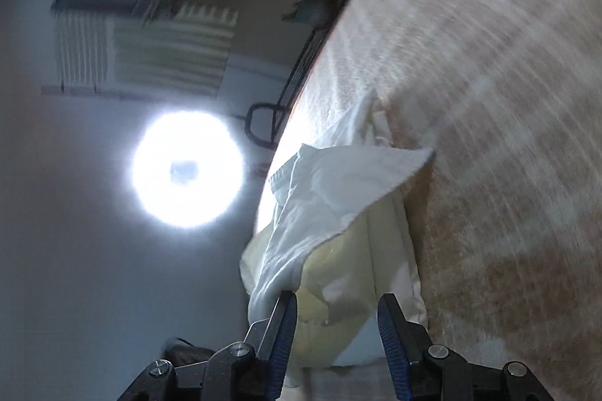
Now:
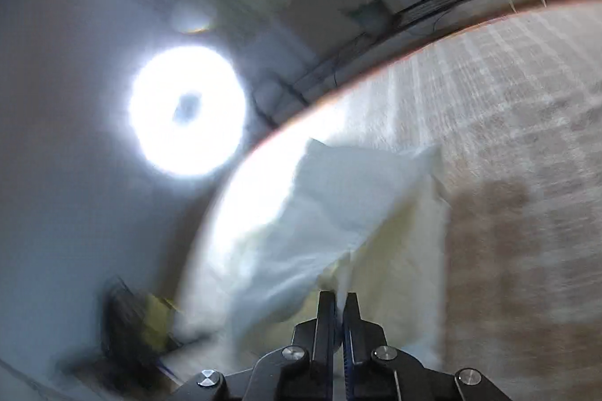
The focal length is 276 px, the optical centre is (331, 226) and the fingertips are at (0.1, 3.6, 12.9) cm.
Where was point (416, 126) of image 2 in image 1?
[352, 84]
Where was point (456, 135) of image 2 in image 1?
[383, 69]
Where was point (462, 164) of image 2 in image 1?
[393, 94]
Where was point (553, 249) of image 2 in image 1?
[512, 127]
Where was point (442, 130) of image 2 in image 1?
[371, 73]
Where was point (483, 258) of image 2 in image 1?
[438, 182]
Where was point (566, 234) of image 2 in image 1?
[522, 97]
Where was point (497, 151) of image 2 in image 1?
[420, 59]
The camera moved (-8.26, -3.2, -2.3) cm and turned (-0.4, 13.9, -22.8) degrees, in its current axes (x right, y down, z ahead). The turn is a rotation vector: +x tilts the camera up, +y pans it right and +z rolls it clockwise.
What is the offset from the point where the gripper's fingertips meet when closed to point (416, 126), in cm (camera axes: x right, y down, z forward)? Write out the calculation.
Same point in image 1: (352, 84)
Lens distortion: noticeable, but triangulation still works here
Without the rotation = (352, 84) rotated by (0.4, -13.9, 22.8) degrees = (340, 89)
Shift in x = 340 − 416 = -76 px
Pixels from centre = 340 − 331 = 9 px
Depth = (focal length × move right − pixels from centre × move ahead) / shift = (276 × (-8.26) − 9 × (-2.3)) / (-76) = (-2279.76 − (-20.7)) / (-76) = -2259.06 / (-76) = 29.7 cm
Right of the camera ≈ 10.0 cm
Down from the camera ≈ -11.7 cm
From the fingertips = (right, down, depth) − fingertips = (10.0, -11.7, 29.7) − (0.1, 3.6, 12.9) = (9.9, -15.3, 16.8) cm
If I closed now, would that point be between the fingertips? no
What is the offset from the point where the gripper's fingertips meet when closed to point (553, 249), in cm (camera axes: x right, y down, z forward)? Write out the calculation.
Same point in image 1: (512, 127)
Lens distortion: too large to triangulate
Depth by eye ≈ 14.7 cm
Right of the camera ≈ 15.7 cm
Down from the camera ≈ 1.6 cm
From the fingertips = (right, down, depth) − fingertips = (15.7, 1.6, 14.7) − (0.1, 3.6, 12.9) = (15.6, -2.0, 1.8) cm
If I closed now, would that point be between the fingertips? no
